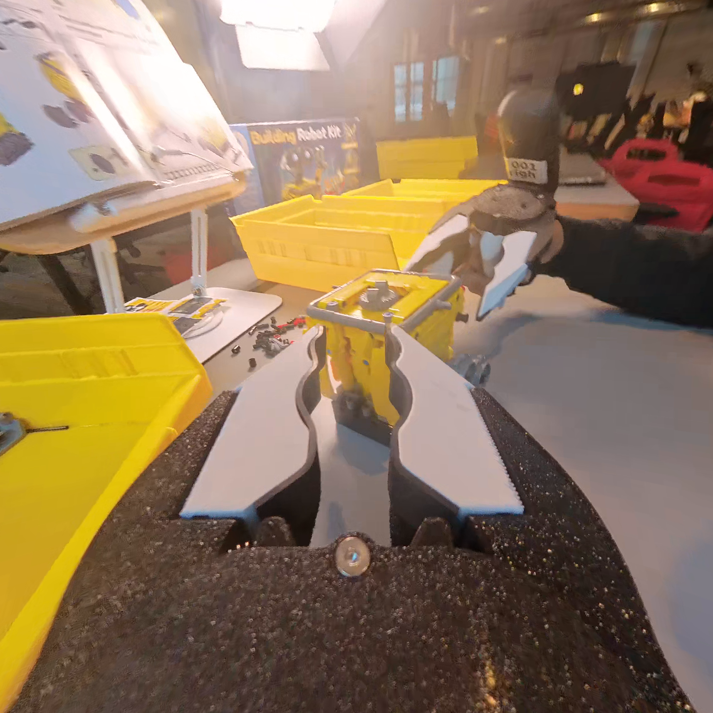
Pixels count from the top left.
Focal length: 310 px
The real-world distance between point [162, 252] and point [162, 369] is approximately 264.5 centimeters.
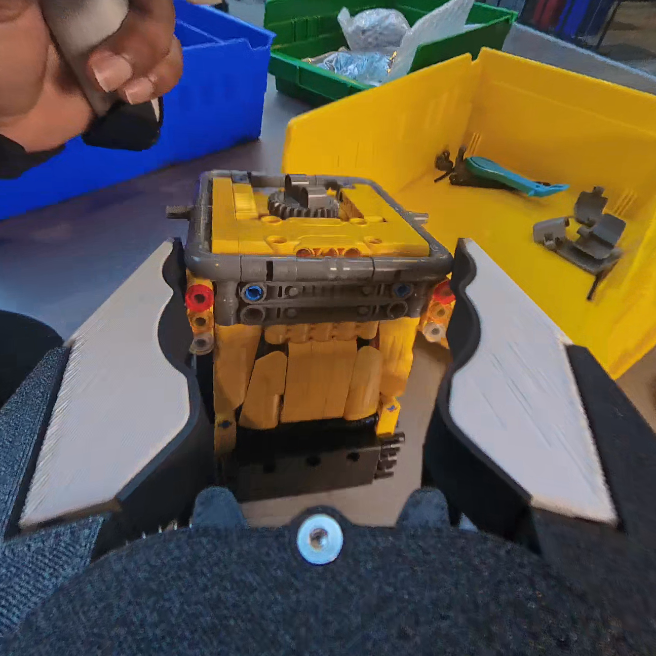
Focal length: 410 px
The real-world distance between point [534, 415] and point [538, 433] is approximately 0.4 centimeters.
